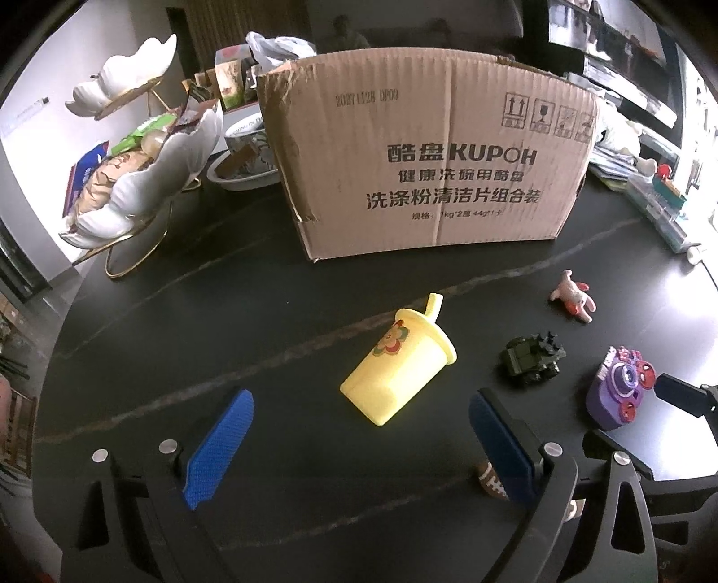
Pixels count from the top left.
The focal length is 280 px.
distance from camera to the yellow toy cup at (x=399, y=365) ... 133 millimeters
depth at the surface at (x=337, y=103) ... 115 millimeters
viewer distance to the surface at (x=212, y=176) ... 324 millimeters
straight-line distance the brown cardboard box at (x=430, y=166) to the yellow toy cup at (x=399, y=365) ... 121 millimeters
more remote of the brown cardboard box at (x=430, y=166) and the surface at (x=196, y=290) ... the surface at (x=196, y=290)
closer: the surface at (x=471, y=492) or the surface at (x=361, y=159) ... the surface at (x=471, y=492)
